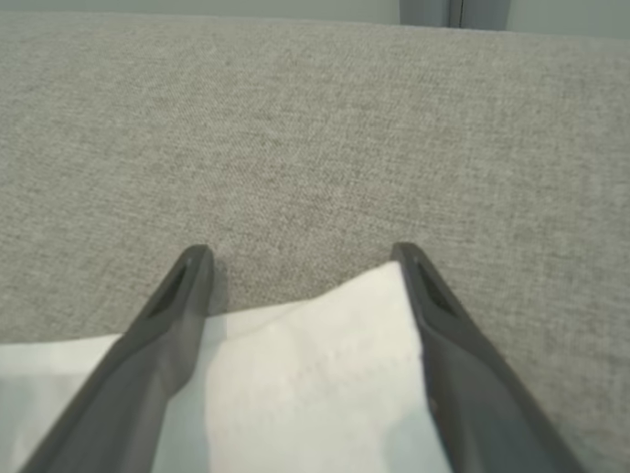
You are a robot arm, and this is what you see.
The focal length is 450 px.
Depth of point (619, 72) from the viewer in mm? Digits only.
116
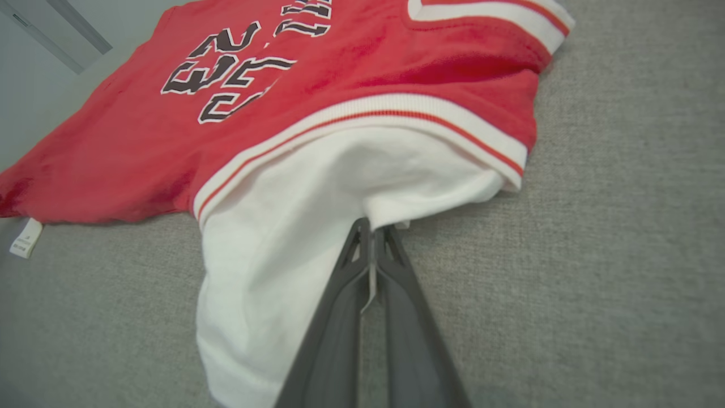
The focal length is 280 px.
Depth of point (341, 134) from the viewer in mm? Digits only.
92
